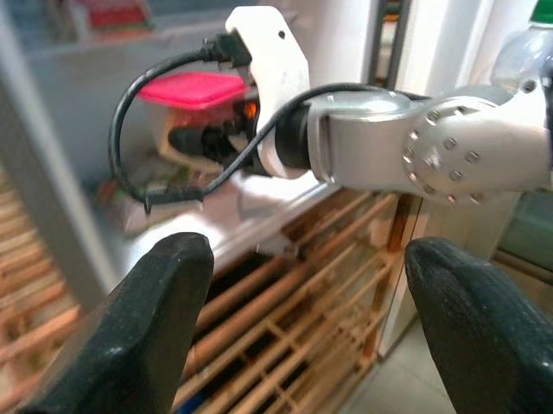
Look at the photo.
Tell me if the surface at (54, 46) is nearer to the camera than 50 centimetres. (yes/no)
Yes.
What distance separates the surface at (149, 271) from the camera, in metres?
0.073
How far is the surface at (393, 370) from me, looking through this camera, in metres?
0.894
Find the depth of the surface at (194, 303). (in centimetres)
8.9
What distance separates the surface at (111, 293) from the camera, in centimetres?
6.8
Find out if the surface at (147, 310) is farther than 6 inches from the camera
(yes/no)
No.
